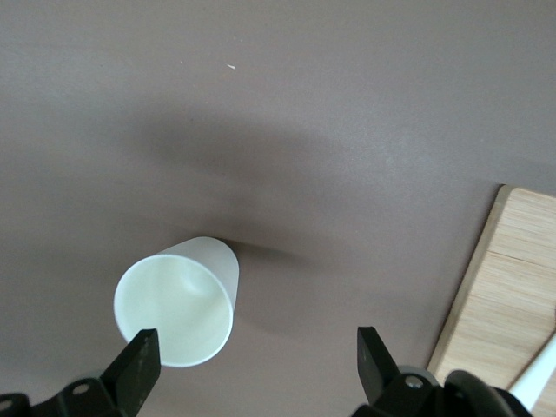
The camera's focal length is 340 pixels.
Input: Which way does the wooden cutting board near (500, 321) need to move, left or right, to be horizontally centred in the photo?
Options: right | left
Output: left
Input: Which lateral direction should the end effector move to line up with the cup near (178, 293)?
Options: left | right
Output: left
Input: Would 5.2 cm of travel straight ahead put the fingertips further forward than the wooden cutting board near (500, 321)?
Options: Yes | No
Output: No
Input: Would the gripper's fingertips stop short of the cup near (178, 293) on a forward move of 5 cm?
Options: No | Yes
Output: Yes
